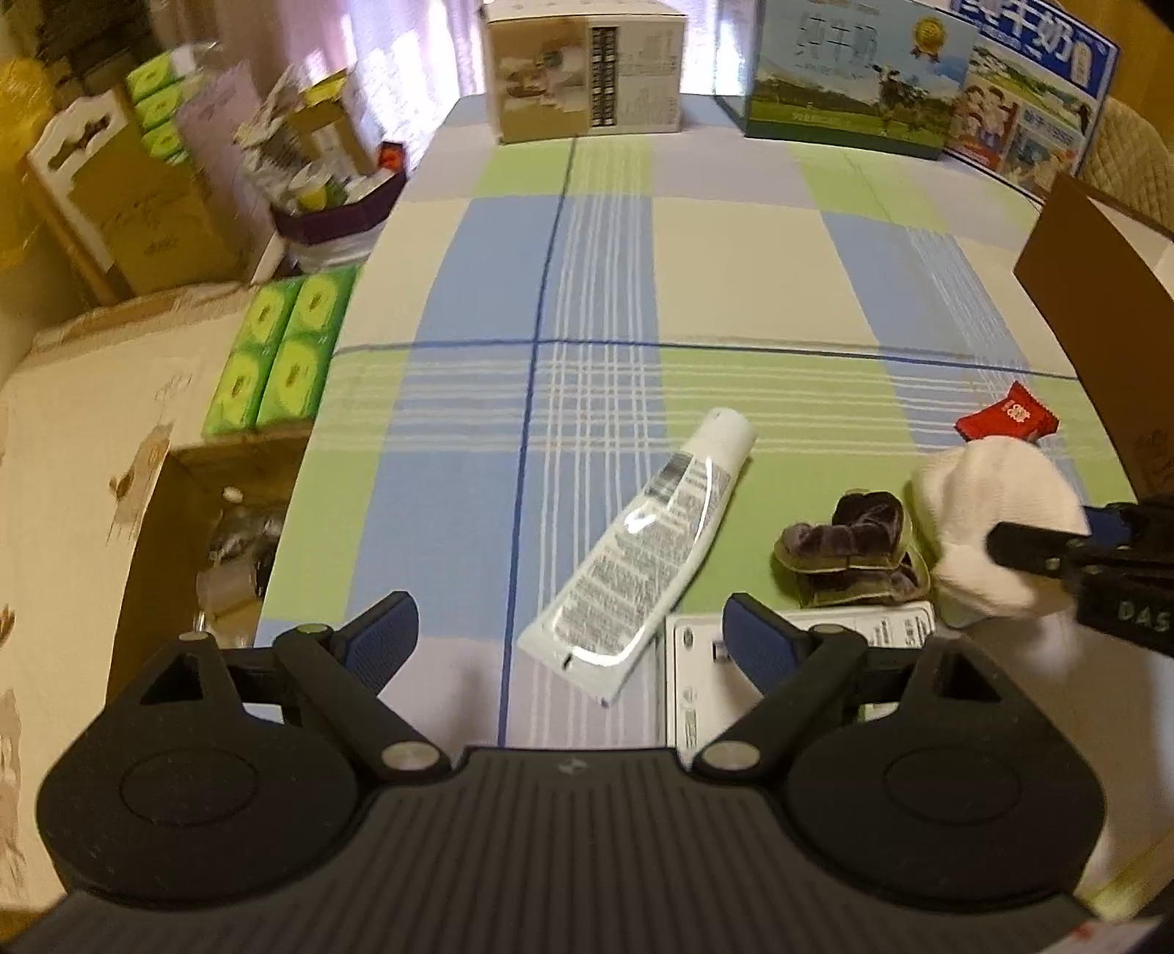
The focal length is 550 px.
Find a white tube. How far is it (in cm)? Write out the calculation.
Location: (601, 621)
Endpoints: (614, 521), (693, 574)
Size in pixels = √((693 − 614)² + (574 − 521)²) = 95 px
Actual size ≈ 4.1 cm
Distance from the camera = focal length × actual size / size in pixels = 550 × 4.1 / 95 = 23.7 cm
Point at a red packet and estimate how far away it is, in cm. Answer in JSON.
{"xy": [1017, 415], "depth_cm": 24.5}
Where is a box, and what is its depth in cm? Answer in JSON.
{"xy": [585, 67], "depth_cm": 39.9}
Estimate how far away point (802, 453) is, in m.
0.264
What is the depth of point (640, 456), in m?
0.266
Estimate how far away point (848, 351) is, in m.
0.303
